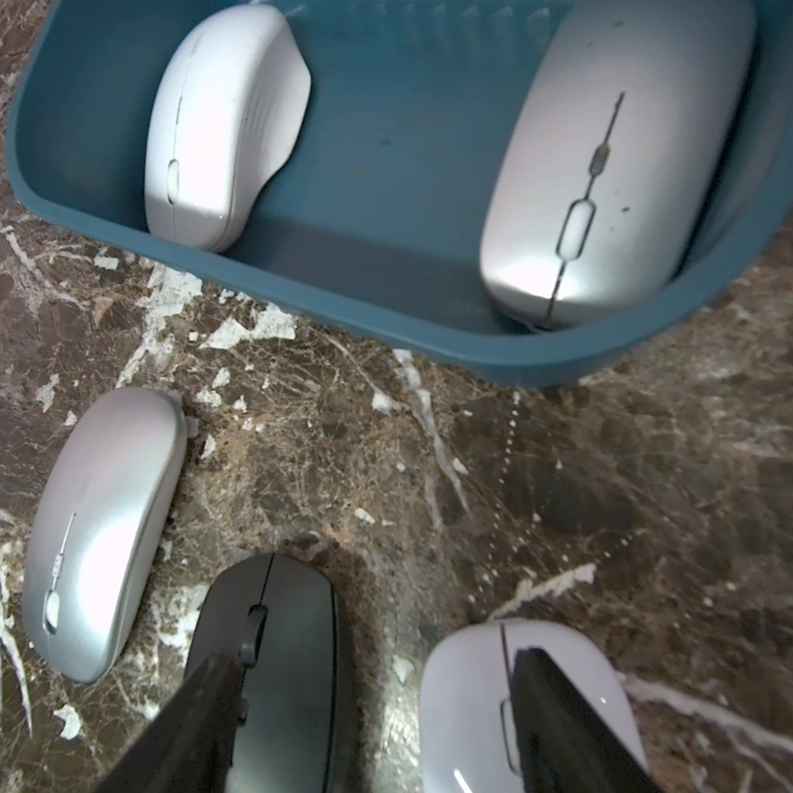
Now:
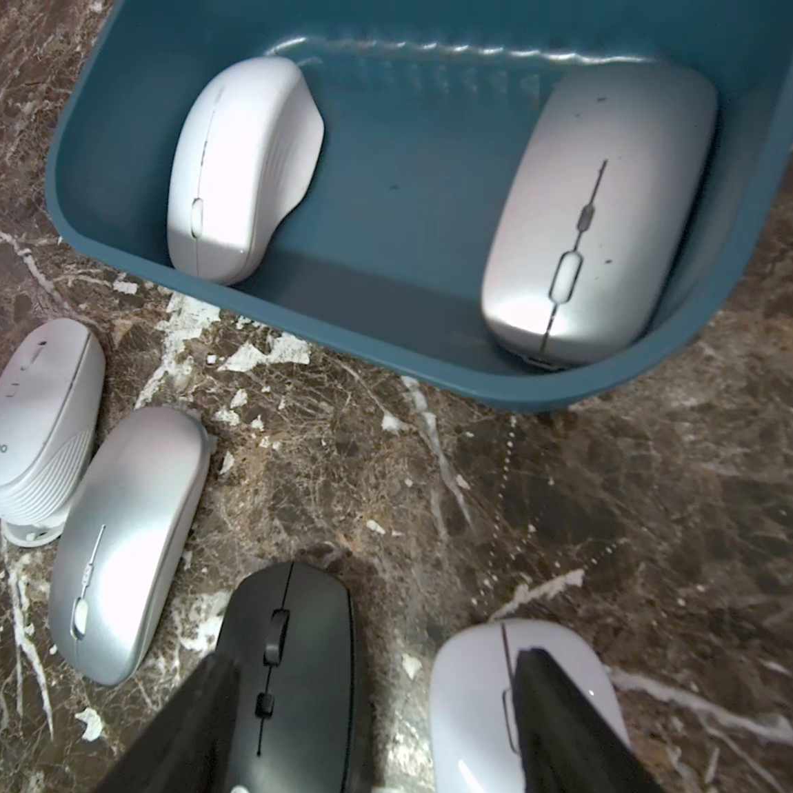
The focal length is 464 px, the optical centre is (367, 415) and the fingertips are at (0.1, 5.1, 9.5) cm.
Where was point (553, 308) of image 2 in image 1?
[561, 267]
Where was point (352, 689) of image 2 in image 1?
[333, 694]
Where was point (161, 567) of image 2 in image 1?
[133, 558]
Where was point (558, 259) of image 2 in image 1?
[567, 209]
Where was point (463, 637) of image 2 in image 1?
[459, 637]
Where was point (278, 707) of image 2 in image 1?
[252, 712]
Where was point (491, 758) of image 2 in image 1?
[487, 775]
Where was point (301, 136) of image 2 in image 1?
[285, 90]
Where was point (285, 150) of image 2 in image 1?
[267, 106]
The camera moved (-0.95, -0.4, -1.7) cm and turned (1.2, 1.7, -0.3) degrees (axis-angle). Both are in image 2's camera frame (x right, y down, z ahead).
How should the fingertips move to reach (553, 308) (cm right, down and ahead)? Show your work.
In image 1: (561, 267)
Lens distortion: small
Corrected for the turn = (561, 267) rotated by (-1.2, -1.7, 0.3) degrees = (545, 280)
Parallax in y = 280 - 308 = -28 px
Pixels from centre = 280 - 415 = -135 px
Depth = (focal length * move down - pixels from centre * move ahead) / parallax = (464 * (-0.4) - (-135) * (-1.7)) / (-28) = (-185.6 - 229.5) / (-28) = -415.1 / (-28) = 14.8 cm
Right of the camera ≈ 6.0 cm
Down from the camera ≈ -3.2 cm
Offset = (right, down, depth) - fingertips = (6.0, -3.2, 14.8) - (0.1, 5.1, 9.5) = (5.9, -8.3, 5.3) cm
Would closing now pinch that exact spot? no
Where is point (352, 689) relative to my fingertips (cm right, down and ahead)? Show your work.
In image 1: (333, 694)
Lens distortion: small
Corrected for the turn = (333, 694) rotated by (-1.2, -1.7, 0.3) degrees = (317, 708)
Parallax in x = 317 - 352 = -35 px
Pixels from centre = 317 - 367 = -50 px
Depth = (focal length * move right - pixels from centre * move ahead) / parallax = (464 * (-0.95) - (-50) * (-1.7)) / (-35) = (-440.8 - 85) / (-35) = -525.8 / (-35) = 15.0 cm
Right of the camera ≈ -0.5 cm
Down from the camera ≈ 8.3 cm
Offset = (right, down, depth) - fingertips = (-0.5, 8.3, 15.0) - (0.1, 5.1, 9.5) = (-0.6, 3.2, 5.5) cm
Would closing now pinch that exact spot? no
